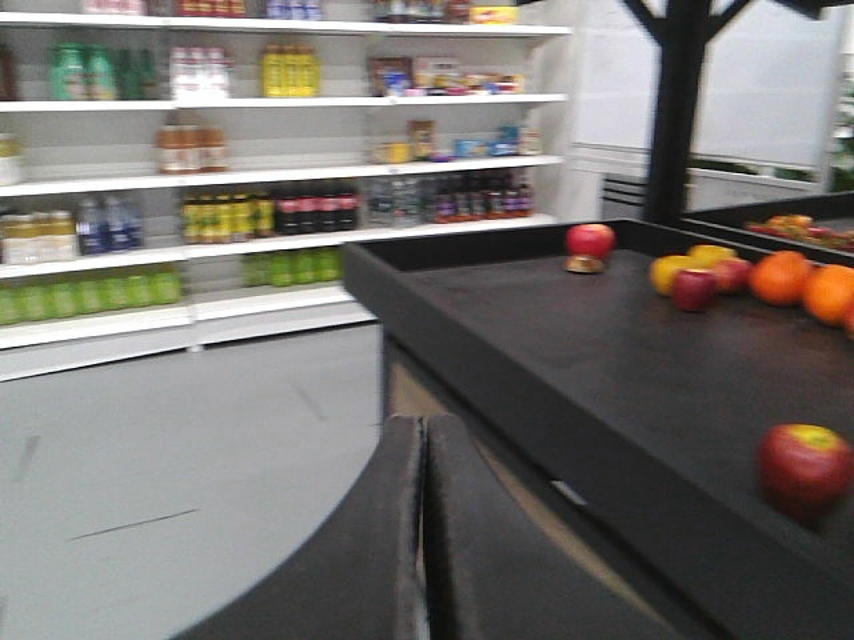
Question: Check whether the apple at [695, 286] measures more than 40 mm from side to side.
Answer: Yes.

